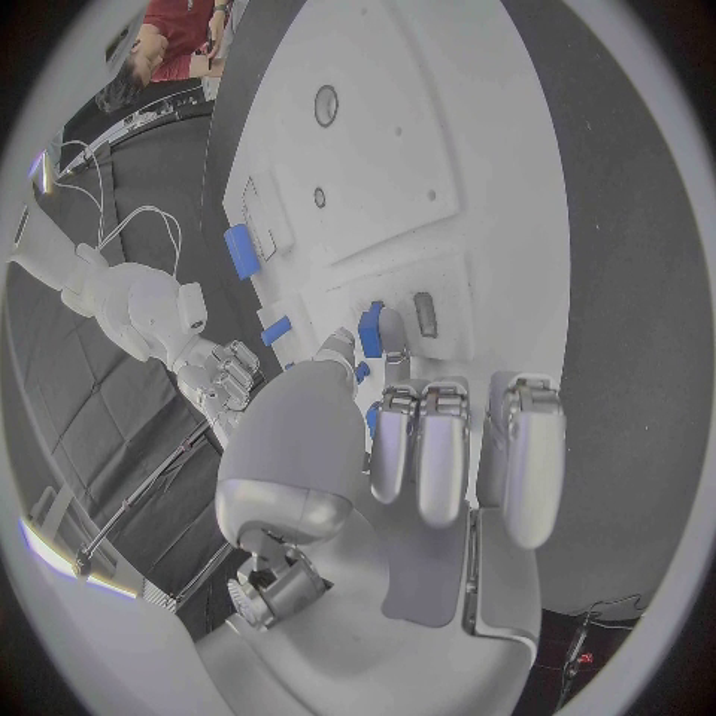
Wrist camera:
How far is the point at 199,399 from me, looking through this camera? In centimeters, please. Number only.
19.1

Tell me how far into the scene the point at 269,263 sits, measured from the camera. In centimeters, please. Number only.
24.1

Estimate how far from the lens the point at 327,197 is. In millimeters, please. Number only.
125

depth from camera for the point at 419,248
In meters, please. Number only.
0.109

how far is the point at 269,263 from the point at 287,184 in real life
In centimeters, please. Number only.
11.0

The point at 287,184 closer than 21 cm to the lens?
Yes

